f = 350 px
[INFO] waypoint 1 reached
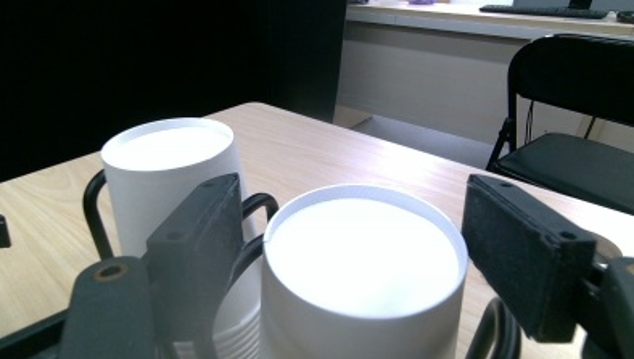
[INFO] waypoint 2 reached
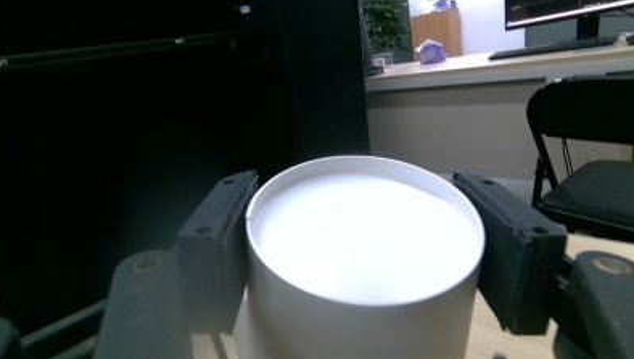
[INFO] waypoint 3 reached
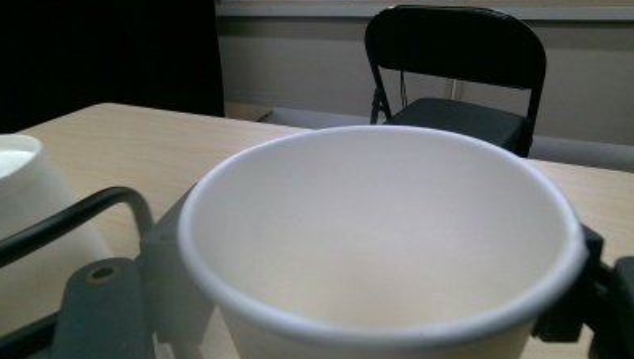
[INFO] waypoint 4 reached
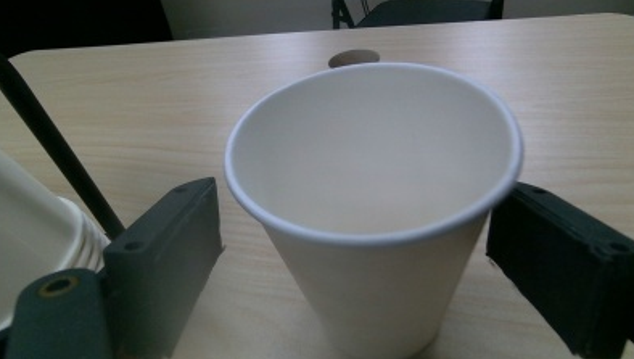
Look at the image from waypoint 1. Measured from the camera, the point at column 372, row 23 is 154.8 cm away.
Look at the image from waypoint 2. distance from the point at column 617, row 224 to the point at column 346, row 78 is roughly 99.6 cm
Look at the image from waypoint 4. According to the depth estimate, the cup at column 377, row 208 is 14.4 cm from the camera.
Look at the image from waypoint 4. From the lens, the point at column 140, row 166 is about 25.8 cm away.
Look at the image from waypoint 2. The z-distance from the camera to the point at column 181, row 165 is 139.0 cm.
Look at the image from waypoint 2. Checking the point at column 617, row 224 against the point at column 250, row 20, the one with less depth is the point at column 617, row 224.
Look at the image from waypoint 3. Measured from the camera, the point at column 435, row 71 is 87.9 cm away.
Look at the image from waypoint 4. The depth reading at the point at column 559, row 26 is 32.2 cm.
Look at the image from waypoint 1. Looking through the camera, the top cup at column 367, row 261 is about 7.6 cm away.
